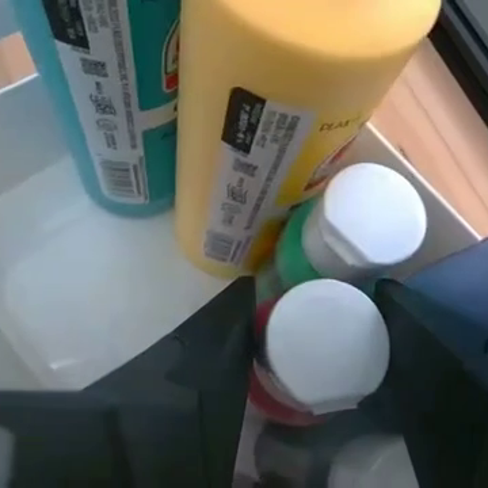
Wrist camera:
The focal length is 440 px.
Which would be the incorrect pick if the instruction was 'take the one on the right in this view', the tall teal bottle at [100, 41] or the tall yellow bottle at [293, 63]? the tall teal bottle
Which vertical edge of the picture, left or right, is nearest to the tall teal bottle at [100, 41]? left
Sliding a ruler held flat across the picture from its bottom edge upward, which of the tall teal bottle at [100, 41] or the white cap at [366, 225] does the ruler reach first? the white cap
